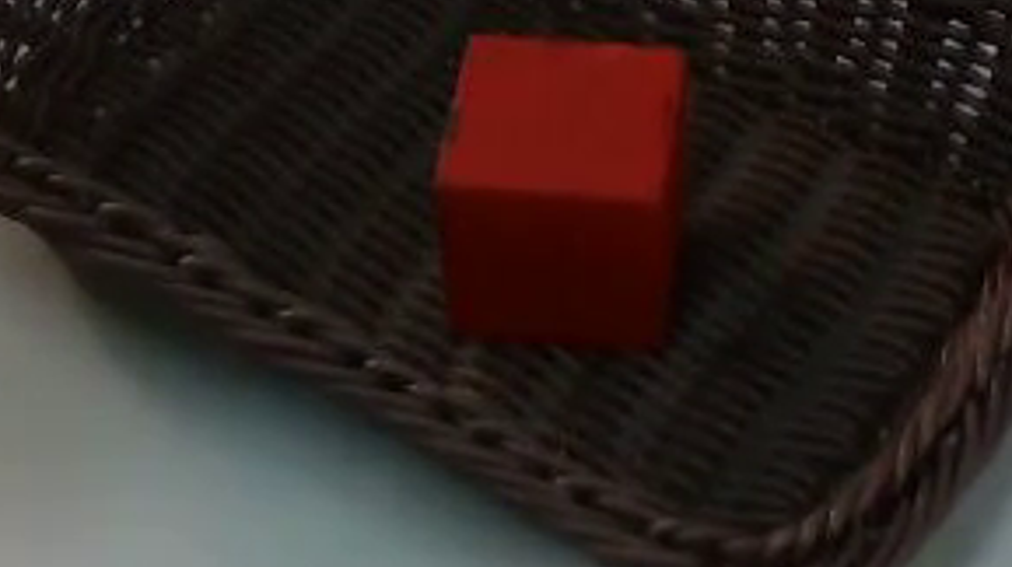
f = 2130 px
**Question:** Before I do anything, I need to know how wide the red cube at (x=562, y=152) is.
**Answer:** Around 5.1 cm

